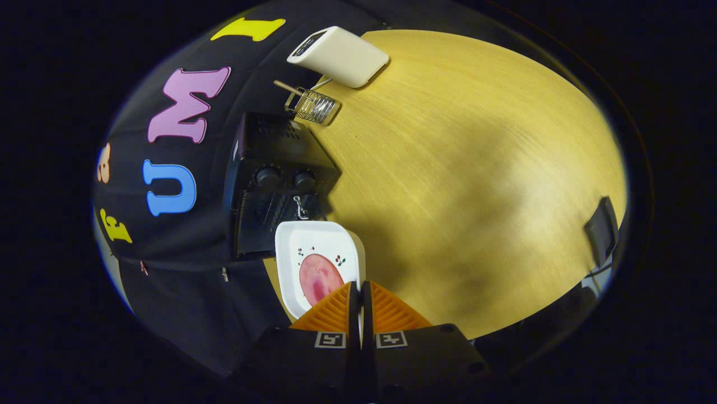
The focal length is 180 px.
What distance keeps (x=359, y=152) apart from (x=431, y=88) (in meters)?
0.13

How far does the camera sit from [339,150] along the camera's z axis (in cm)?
25.9

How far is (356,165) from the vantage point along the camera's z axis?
23.9 cm

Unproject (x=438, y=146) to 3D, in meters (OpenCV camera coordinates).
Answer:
(0.074, -0.071, 0.161)

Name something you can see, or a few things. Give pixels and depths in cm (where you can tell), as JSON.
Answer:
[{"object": "food", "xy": [317, 279]}, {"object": "yellow wooden worktop", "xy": [476, 169], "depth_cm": 13.9}, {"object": "toaster oven", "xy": [274, 169]}, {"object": "white plate", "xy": [292, 252]}, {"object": "small wire rack", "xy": [314, 105]}, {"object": "cream-white flat box", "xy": [339, 55]}]

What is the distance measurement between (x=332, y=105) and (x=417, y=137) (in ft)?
0.50

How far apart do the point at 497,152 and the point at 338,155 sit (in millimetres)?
212

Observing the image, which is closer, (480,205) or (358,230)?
(480,205)

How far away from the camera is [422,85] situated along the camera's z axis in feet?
0.51

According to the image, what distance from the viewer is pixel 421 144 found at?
0.568 feet

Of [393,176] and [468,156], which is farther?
[393,176]

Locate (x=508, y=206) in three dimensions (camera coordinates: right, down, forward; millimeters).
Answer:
(124, -3, 121)

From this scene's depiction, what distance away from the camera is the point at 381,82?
0.19 m

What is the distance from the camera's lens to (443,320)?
0.16 m

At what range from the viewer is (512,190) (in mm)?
118

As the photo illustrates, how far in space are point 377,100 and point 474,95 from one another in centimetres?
12.5

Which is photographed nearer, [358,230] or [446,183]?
[446,183]

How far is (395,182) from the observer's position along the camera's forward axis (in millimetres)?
201
